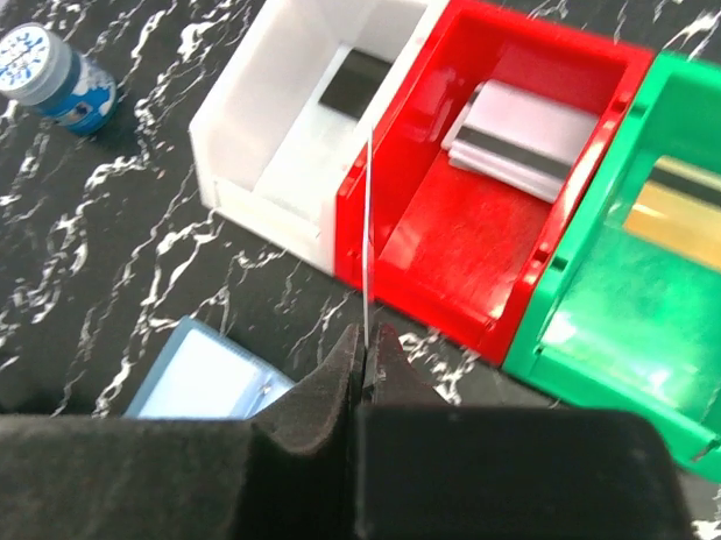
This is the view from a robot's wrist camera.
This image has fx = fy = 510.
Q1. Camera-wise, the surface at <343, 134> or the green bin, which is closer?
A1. The green bin.

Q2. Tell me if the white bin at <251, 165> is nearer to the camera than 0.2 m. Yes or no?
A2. No.

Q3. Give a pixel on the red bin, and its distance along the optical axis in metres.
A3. <424, 298>, 0.30 m

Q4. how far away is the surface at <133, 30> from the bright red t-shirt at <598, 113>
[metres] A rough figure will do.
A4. No bright red t-shirt in view, so I can't say.

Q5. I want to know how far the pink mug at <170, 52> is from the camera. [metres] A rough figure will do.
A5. There isn't a pink mug in this view.

